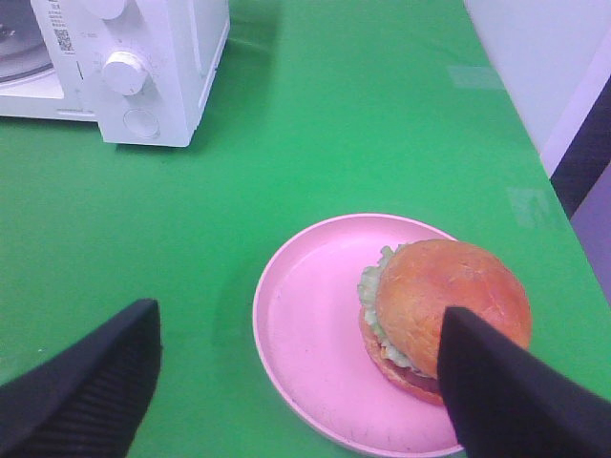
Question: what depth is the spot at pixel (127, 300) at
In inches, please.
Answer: ~15.9 in

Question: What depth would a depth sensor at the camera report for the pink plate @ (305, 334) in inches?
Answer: ~15.1 in

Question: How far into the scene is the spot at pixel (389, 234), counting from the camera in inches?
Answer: ~17.6 in

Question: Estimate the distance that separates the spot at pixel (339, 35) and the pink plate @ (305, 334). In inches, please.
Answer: ~19.2 in

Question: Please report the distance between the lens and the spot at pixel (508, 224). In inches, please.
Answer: ~18.7 in

